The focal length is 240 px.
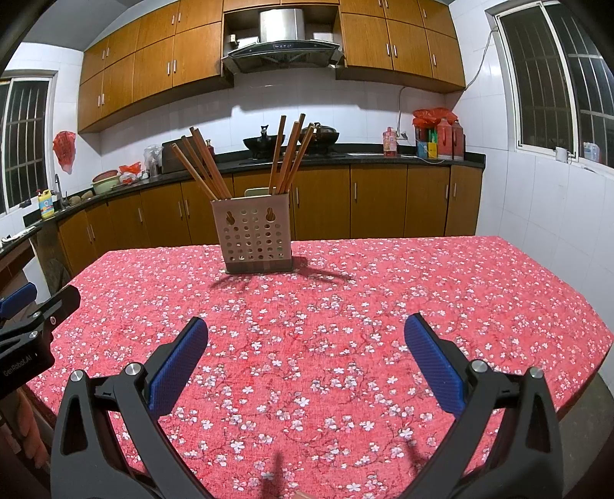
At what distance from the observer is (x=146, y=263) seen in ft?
1.575

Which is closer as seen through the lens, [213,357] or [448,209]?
[213,357]

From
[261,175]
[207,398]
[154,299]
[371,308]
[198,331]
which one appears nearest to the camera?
[198,331]

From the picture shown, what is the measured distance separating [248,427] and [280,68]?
7.258ft

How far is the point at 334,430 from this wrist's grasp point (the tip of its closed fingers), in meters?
0.130

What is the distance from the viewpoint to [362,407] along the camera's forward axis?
0.183 metres

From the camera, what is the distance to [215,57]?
121.5 cm

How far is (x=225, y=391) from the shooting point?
0.662ft

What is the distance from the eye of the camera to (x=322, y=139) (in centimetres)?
155.5

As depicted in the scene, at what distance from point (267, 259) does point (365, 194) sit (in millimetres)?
1249

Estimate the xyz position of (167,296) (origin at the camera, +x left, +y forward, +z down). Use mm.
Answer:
(244, 359, 84)

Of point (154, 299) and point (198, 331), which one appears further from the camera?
point (154, 299)

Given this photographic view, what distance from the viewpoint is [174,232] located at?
5.024 ft

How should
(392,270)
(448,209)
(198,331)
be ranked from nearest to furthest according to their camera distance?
(198,331)
(392,270)
(448,209)

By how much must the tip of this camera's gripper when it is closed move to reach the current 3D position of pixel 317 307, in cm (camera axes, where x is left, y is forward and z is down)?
(-1.5, 20.3, 4.6)

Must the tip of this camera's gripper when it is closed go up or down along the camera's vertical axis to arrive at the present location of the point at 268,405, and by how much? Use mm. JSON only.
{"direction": "down", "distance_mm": 114}

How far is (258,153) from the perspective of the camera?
159.1 centimetres

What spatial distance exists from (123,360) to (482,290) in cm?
56.1

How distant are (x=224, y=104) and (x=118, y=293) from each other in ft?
6.312

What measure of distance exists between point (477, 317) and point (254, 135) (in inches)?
79.05

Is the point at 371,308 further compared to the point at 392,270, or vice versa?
the point at 392,270

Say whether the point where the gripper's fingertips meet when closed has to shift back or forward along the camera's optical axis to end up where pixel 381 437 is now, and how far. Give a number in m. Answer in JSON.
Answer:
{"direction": "forward", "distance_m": 0.020}

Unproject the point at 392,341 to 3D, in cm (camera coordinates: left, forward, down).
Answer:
(-10.4, 25.9, 11.1)

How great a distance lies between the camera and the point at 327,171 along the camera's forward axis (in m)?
1.446

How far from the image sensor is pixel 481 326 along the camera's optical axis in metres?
0.249

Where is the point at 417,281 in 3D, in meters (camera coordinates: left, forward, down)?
(-0.192, 0.377, 0.055)

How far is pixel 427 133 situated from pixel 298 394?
224.3 cm
